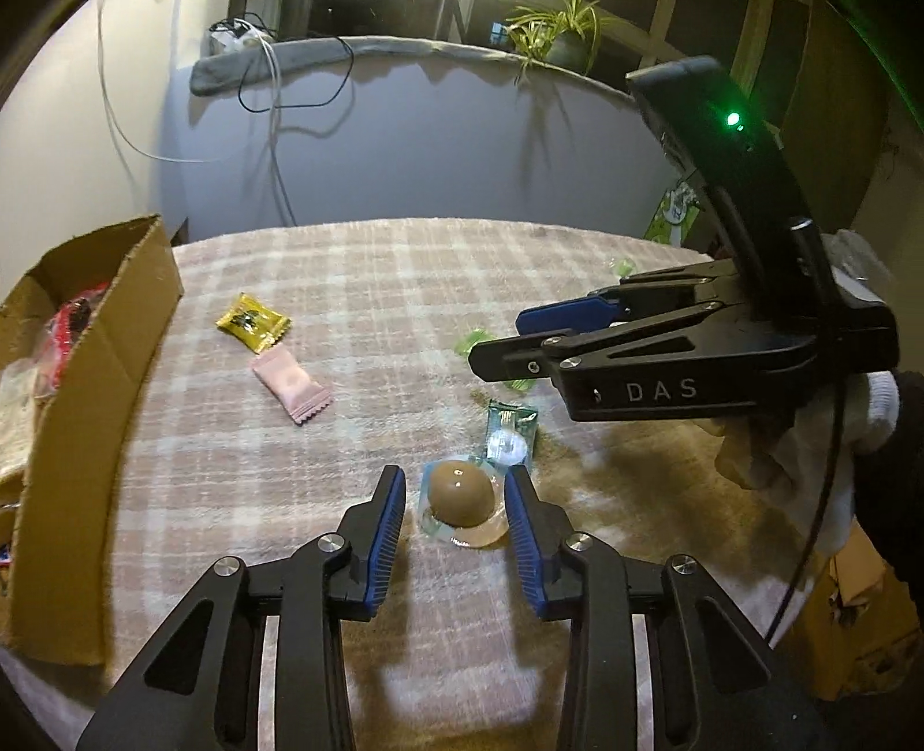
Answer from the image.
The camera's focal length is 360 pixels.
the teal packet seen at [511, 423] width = 1 inch.
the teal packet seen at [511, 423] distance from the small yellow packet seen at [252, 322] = 6 inches.
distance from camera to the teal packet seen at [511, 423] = 7 inches.
